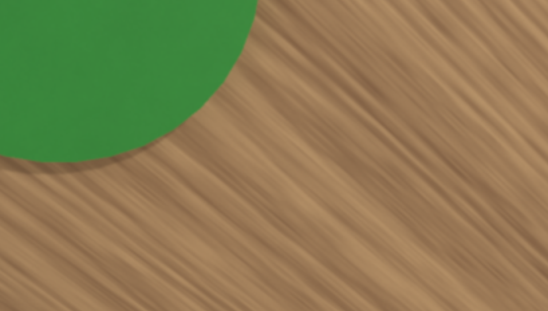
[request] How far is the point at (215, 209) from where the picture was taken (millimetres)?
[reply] approximately 205 millimeters
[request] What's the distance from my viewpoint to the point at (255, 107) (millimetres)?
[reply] approximately 194 millimeters
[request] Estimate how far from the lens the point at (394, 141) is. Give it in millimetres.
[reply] approximately 197 millimeters
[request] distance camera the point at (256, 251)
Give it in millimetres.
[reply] approximately 210 millimeters
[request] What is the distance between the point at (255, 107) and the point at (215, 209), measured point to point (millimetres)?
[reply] approximately 28 millimeters
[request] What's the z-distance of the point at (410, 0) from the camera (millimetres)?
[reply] approximately 183 millimeters
